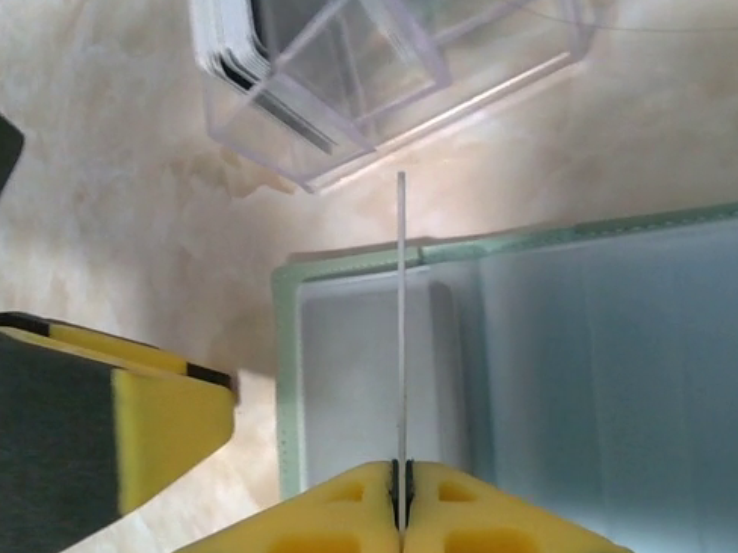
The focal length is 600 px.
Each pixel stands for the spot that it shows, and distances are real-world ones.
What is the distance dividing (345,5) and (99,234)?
22.7 centimetres

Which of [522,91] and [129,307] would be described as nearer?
[522,91]

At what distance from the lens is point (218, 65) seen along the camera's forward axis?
126 millimetres

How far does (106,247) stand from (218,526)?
0.469 ft

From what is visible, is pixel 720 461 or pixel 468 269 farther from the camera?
pixel 468 269

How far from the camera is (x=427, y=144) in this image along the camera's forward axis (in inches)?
6.22

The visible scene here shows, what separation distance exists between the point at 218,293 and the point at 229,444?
5.5cm

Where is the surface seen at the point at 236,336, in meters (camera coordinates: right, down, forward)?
(-0.047, 0.021, 0.215)

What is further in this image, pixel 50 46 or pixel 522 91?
pixel 50 46

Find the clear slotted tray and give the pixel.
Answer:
[384, 40]

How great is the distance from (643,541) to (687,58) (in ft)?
0.31

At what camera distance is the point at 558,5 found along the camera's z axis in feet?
0.43

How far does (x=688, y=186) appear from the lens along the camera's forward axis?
0.11 metres

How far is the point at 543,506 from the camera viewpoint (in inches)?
4.96

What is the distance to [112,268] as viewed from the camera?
282 millimetres

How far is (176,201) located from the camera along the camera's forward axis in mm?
246

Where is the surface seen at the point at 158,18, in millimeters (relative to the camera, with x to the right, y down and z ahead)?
(-91, -111, 259)

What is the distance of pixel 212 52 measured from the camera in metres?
0.12
